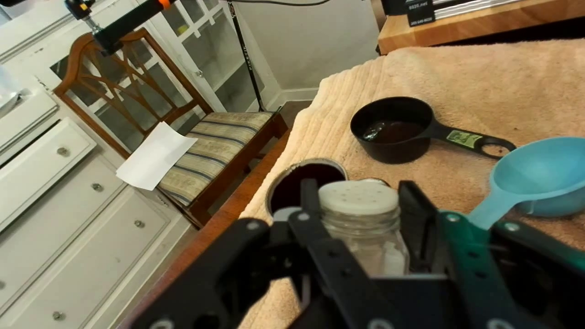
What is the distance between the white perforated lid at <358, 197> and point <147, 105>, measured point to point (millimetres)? Around 1420mm, point to point.
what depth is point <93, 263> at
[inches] 54.0in or so.
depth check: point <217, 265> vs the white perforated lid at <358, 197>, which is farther That's the white perforated lid at <358, 197>.
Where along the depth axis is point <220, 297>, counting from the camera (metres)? Roughly 0.089m.
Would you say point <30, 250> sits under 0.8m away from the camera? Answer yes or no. No.
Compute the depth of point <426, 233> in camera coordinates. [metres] Roughly 0.132m from the viewpoint.
